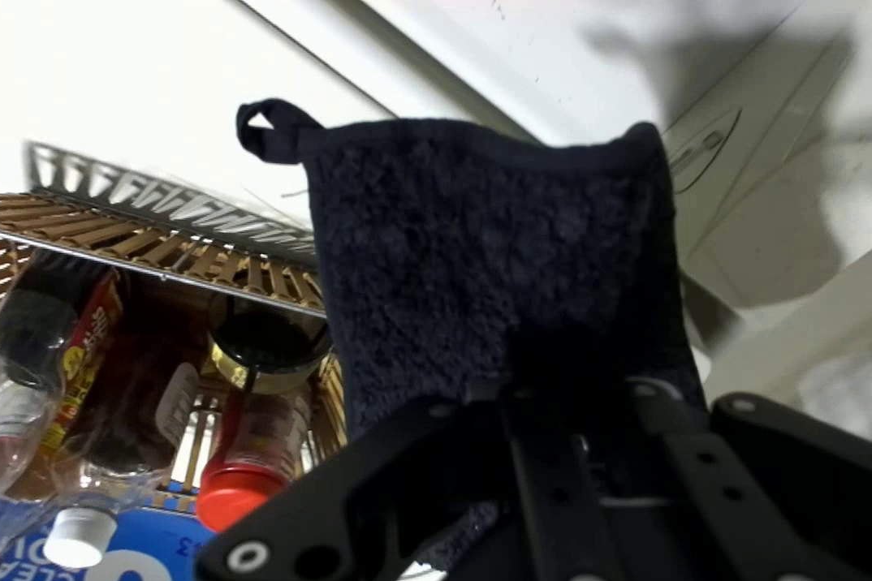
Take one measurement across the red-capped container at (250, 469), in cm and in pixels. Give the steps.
Physical size ≈ 6.2 cm
Opposite edges: (218, 443), (295, 468)
Size in the image = √((295 - 218)² + (468 - 443)²) = 81 px
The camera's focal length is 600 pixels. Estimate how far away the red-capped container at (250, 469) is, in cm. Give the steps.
Depth = focal length · physical size / size in the image = 600 · 6.2 / 81 = 45.9 cm
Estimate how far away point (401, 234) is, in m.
0.14
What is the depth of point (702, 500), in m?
0.09
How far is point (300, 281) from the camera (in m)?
0.43
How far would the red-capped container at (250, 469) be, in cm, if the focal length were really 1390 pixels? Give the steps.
Depth = focal length · physical size / size in the image = 1390 · 6.2 / 81 = 106.4 cm
